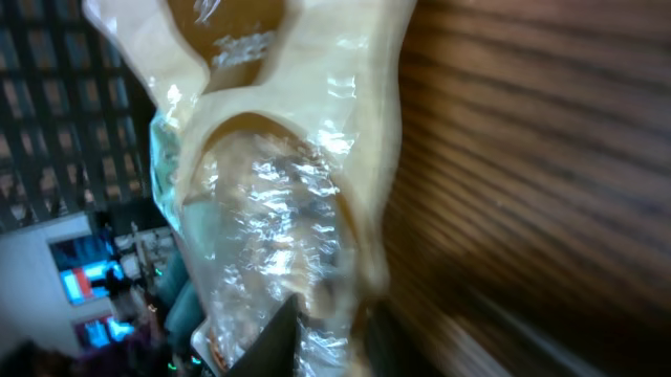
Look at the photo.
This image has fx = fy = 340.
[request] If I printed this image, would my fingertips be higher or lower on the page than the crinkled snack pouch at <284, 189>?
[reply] lower
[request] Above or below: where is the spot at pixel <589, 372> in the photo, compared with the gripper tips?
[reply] below
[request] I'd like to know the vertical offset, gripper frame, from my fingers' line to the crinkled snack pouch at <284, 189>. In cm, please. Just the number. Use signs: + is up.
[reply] 3
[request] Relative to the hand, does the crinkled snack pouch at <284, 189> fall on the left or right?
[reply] left
